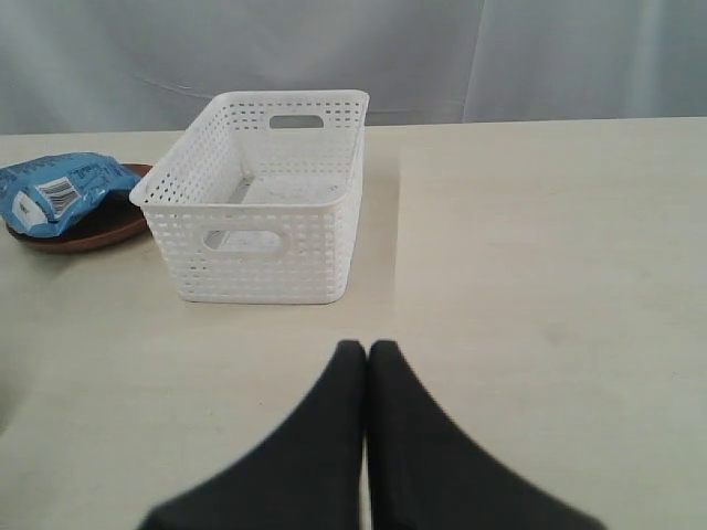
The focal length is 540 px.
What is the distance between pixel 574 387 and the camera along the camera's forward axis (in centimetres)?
32.8

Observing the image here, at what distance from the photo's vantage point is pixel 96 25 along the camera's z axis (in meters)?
0.84

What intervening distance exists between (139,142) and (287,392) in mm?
455

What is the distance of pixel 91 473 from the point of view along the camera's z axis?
0.30 m

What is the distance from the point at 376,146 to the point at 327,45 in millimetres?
326

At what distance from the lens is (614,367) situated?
339 mm

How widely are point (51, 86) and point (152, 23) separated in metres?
0.21

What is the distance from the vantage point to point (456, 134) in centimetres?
63.9

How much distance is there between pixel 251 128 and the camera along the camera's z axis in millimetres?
546

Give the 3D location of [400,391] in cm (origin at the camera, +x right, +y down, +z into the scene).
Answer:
(0.8, 2.6, 9.4)

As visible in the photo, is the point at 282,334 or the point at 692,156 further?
the point at 692,156

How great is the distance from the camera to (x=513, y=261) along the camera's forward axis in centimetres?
43.3

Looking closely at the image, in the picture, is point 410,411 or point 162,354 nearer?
point 410,411

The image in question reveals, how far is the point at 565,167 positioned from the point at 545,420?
1.057 feet

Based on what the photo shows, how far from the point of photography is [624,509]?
266 mm

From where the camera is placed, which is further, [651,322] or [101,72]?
[101,72]

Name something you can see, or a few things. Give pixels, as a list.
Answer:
- basket [266, 247]

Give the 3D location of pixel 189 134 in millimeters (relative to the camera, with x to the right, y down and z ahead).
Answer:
(-136, -91, 455)
